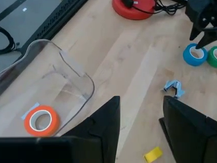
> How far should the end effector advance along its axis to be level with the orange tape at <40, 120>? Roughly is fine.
20 centimeters
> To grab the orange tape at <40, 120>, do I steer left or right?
Left
